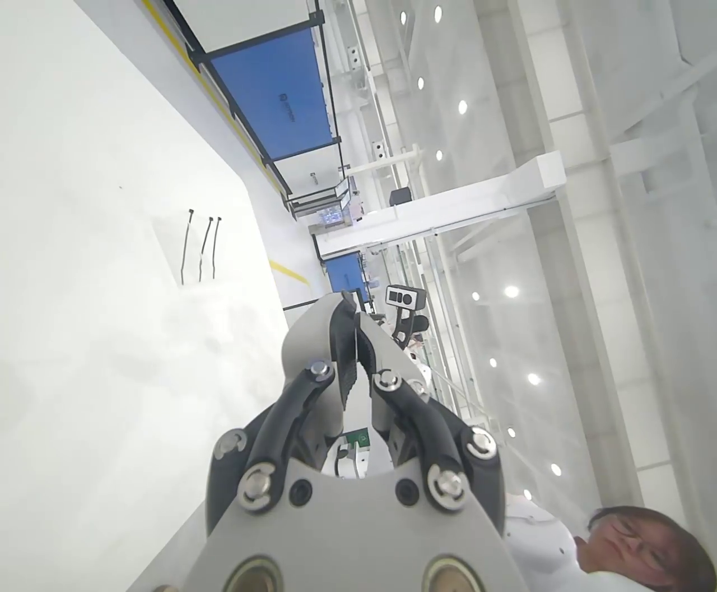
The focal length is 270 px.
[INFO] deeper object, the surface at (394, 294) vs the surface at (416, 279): The surface at (416, 279).
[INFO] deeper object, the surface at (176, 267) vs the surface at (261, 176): The surface at (261, 176).
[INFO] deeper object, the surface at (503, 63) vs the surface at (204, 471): The surface at (503, 63).
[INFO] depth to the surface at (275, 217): 3.04 metres.
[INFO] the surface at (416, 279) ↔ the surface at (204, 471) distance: 5.54 metres.
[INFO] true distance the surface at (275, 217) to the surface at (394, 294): 3.02 metres.
